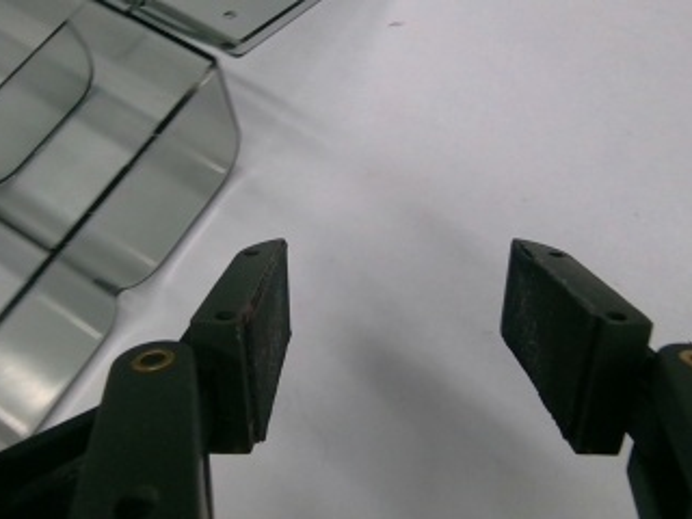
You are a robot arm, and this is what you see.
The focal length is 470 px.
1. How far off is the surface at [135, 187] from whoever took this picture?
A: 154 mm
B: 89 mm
A
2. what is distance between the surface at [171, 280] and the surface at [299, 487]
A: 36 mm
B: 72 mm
B
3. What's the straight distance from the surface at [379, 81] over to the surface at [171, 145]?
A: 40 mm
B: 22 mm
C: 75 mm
C
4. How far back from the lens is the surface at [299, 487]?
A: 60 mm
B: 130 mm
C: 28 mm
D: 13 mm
B
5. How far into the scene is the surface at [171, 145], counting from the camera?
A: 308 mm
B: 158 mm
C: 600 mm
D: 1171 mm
B
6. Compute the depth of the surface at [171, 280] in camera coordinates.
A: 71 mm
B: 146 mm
B
